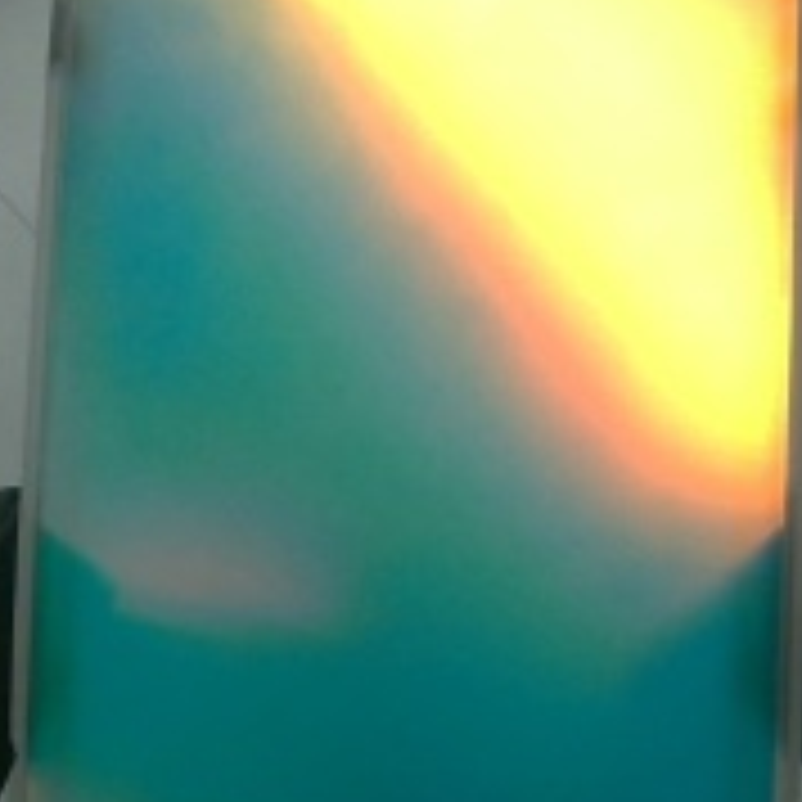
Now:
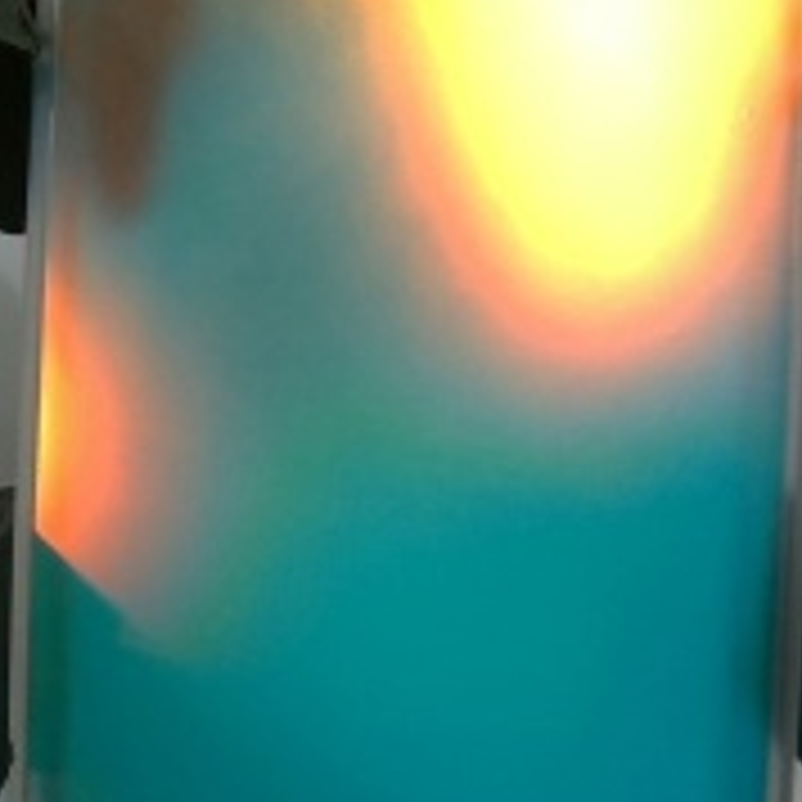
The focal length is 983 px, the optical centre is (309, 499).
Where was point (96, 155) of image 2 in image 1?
moved
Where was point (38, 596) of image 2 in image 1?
moved
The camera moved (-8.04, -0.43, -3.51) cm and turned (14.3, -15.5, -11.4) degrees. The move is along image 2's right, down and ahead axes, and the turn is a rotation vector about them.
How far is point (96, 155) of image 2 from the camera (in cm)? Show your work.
Same point in image 1: it moved, so can't triangulate
Depth ≈ 8.4 cm
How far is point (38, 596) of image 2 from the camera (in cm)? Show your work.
Same point in image 1: it moved, so can't triangulate
Depth ≈ 8.3 cm
